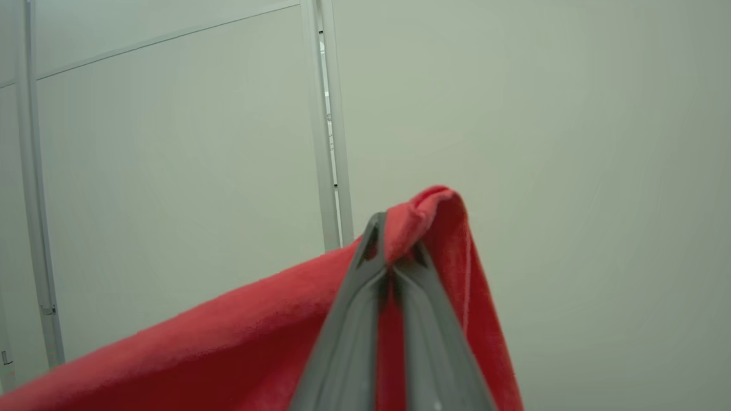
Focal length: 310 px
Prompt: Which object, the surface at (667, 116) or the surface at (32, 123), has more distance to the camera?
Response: surface at (32, 123)

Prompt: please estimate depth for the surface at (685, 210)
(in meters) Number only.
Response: 0.580

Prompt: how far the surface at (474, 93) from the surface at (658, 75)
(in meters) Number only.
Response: 0.362

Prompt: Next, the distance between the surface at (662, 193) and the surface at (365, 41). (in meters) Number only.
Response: 0.715

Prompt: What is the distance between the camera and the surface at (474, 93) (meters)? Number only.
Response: 0.669

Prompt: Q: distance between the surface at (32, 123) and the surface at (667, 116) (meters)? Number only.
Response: 1.742

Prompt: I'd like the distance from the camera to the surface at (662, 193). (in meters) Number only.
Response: 0.590

